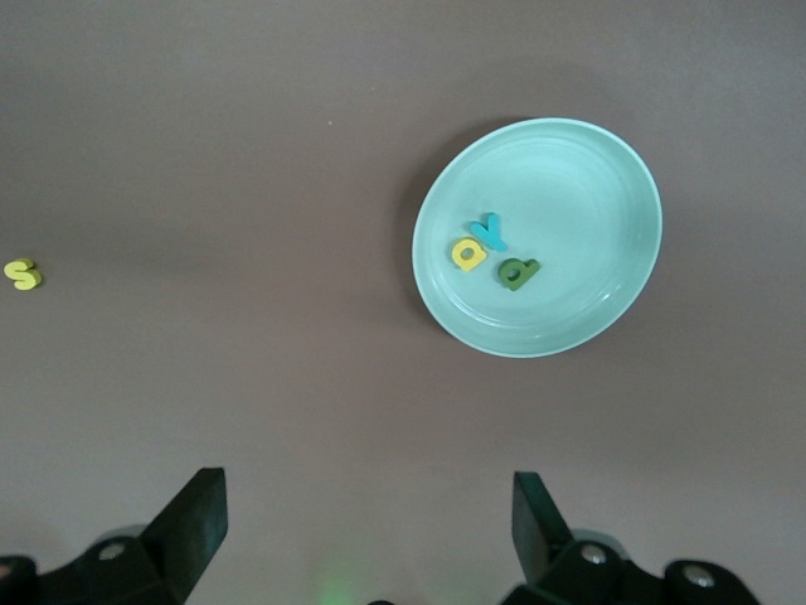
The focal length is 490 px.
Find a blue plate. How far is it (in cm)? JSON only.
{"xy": [569, 189], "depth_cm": 38.6}
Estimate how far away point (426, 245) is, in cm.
39.1
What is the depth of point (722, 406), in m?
0.495
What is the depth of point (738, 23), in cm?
34.5
